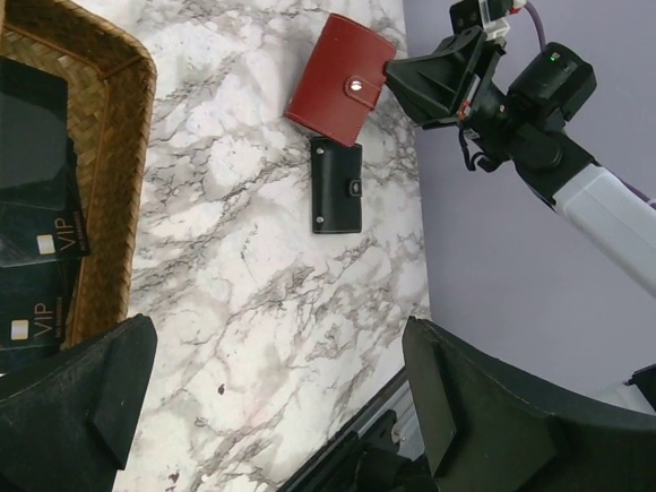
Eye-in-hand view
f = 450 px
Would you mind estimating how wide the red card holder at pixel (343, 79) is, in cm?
7.5cm

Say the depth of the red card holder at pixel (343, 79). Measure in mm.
422mm

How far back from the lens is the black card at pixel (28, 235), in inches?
10.2in

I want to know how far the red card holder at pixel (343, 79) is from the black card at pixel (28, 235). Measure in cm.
30.7cm

